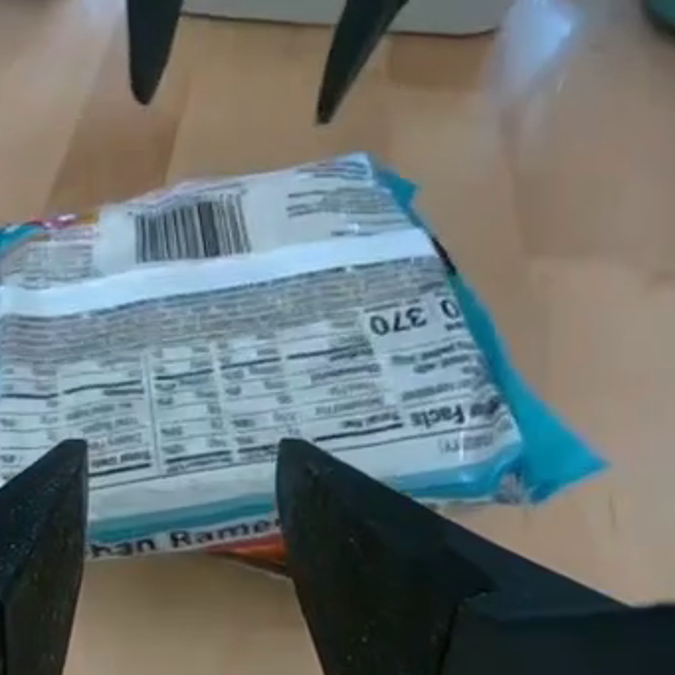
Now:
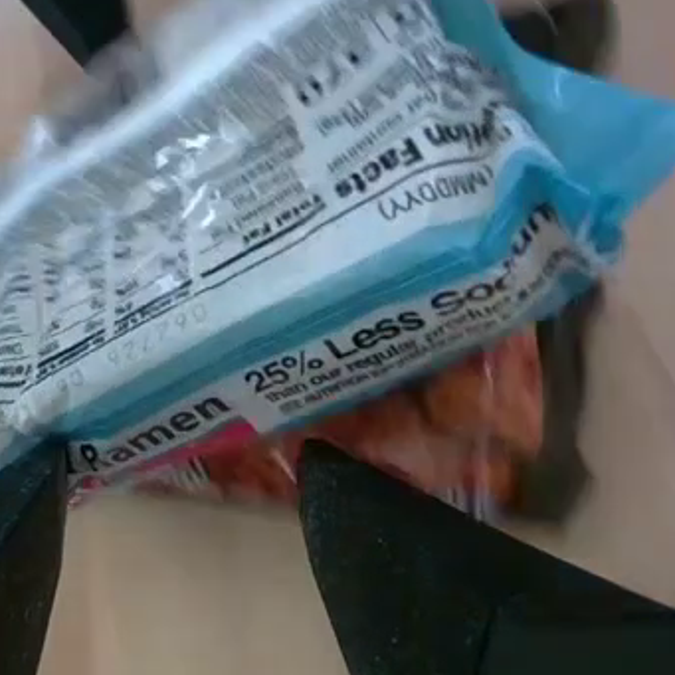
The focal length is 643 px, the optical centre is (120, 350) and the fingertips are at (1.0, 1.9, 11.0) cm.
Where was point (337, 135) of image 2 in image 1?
[405, 373]
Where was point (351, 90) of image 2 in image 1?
[415, 345]
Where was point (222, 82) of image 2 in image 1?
[314, 283]
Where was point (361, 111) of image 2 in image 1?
[422, 365]
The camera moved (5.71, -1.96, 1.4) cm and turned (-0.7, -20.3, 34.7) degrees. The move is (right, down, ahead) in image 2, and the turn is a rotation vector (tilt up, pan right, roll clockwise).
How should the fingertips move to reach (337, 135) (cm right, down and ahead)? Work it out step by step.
In image 1: (405, 373)
Lens distortion: small
Without the rotation = (405, 373) rotated by (0.7, 20.3, -34.7) degrees = (674, 81)
Shift in x = 674 - 337 = 337 px
Pixels from centre = 674 - 120 = 554 px
Depth = (focal length × move right - pixels from centre × move ahead) / shift = (643 × 5.71 - 554 × 1.4) / 337 = (3671.53 - 775.6) / 337 = 2895.93 / 337 = 8.6 cm
Right of the camera = (x - centre x) × depth / focal length = (337 - 120) × 8.6 / 643 = 2.9 cm
Down from the camera = (y - centre y) × depth / focal length = (135 - 350) × 8.6 / 643 = -2.9 cm
Offset = (right, down, depth) - fingertips = (2.9, -2.9, 8.6) - (1.0, 1.9, 11.0) = (1.9, -4.8, -2.4) cm
Between the fingers? no
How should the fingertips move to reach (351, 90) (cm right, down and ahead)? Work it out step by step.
In image 1: (415, 345)
Lens distortion: small
Without the rotation = (415, 345) rotated by (0.7, 20.3, -34.7) degrees = (665, 44)
Shift in x = 665 - 351 = 314 px
Pixels from centre = 665 - 120 = 545 px
Depth = (focal length × move right - pixels from centre × move ahead) / shift = (643 × 5.71 - 545 × 1.4) / 314 = (3671.53 - 763) / 314 = 2908.53 / 314 = 9.3 cm
Right of the camera = (x - centre x) × depth / focal length = (351 - 120) × 9.3 / 643 = 3.3 cm
Down from the camera = (y - centre y) × depth / focal length = (90 - 350) × 9.3 / 643 = -3.8 cm
Offset = (right, down, depth) - fingertips = (3.3, -3.8, 9.3) - (1.0, 1.9, 11.0) = (2.3, -5.7, -1.7) cm
Between the fingers? no
